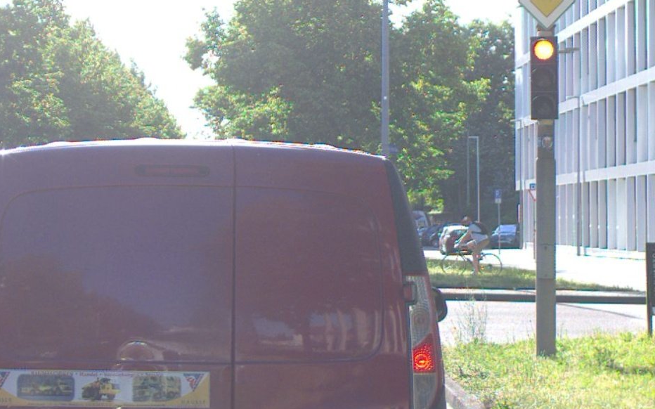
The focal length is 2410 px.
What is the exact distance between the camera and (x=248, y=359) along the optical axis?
295 inches

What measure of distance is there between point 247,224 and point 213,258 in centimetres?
15

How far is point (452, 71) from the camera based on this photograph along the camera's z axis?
68007 mm

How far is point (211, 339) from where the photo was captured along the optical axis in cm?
743

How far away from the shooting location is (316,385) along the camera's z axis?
750 centimetres

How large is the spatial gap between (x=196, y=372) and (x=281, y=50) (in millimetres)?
59074

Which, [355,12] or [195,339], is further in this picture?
[355,12]

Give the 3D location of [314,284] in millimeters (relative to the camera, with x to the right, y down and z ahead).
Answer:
(-40, 249, 7514)

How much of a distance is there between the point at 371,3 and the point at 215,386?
59.1 meters

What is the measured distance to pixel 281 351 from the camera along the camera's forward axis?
24.6 feet

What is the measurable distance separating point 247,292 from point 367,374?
45 centimetres

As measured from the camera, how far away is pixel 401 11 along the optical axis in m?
66.2

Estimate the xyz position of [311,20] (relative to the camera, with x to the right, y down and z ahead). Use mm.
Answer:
(-463, -5277, 69735)

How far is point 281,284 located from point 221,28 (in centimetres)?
6257

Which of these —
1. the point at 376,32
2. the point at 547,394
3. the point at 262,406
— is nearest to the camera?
the point at 262,406

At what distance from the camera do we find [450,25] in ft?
218

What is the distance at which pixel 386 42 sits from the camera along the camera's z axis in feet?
217

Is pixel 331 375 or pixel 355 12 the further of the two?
pixel 355 12

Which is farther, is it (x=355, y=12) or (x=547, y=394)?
(x=355, y=12)

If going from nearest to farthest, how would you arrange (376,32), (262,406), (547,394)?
(262,406)
(547,394)
(376,32)

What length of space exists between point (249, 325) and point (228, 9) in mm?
62935

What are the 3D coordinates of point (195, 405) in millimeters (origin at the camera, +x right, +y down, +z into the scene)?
(-410, 619, 7441)

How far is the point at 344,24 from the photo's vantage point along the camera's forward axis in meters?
66.5
